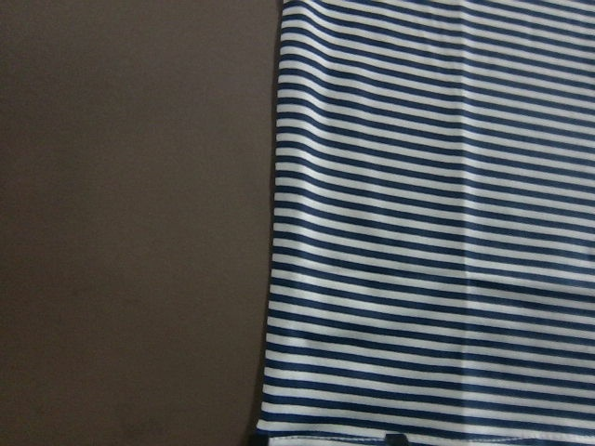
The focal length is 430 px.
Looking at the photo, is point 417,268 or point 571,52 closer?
point 417,268

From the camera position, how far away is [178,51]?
0.188 meters

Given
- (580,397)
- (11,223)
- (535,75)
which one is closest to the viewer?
(11,223)

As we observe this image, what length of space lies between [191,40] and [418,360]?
17.0cm

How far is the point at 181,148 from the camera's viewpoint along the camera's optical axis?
184mm

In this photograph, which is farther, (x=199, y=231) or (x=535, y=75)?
(x=535, y=75)

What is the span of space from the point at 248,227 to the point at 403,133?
8.4 centimetres

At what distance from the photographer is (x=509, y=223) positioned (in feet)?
0.657

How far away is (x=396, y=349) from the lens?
0.606 feet

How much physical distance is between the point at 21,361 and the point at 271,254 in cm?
10.5

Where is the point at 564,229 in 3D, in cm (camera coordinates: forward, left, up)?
(20.4, -12.6, -0.2)

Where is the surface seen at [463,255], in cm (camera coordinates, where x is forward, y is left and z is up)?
(19.5, -7.4, -1.4)

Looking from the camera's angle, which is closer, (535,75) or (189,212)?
(189,212)

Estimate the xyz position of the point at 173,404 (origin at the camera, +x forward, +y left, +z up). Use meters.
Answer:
(0.171, 0.049, -0.071)

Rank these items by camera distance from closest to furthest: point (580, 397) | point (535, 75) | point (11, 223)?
point (11, 223) < point (580, 397) < point (535, 75)

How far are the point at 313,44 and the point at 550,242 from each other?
14.4cm

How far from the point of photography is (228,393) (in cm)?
17.4

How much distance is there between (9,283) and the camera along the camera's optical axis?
0.554 feet

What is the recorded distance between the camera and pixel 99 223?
176 mm

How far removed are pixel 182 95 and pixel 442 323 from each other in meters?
0.150

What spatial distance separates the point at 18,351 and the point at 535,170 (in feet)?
0.778

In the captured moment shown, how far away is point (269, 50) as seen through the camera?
194 millimetres

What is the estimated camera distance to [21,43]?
0.181 m
